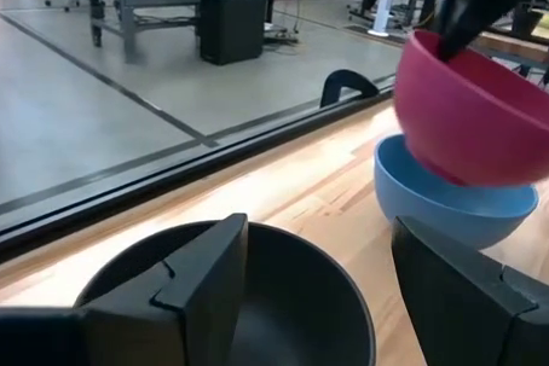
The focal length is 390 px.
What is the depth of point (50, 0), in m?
4.478
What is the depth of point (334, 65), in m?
4.196
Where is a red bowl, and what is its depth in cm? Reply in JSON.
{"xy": [495, 134], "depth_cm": 24.4}
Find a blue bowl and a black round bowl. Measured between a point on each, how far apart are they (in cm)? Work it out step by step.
Blue bowl: at (467, 224), depth ≈ 30.3 cm
Black round bowl: at (304, 338), depth ≈ 25.3 cm
Gap across the image ≈ 14.5 cm
Depth gap = 30.3 - 25.3 = 5.0 cm
Straight-line distance = sqrt(gap across the image^2 + depth gap^2) = sqrt(14.5^2 + 5.0^2) = 15.3 cm
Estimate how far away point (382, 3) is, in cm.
497.7
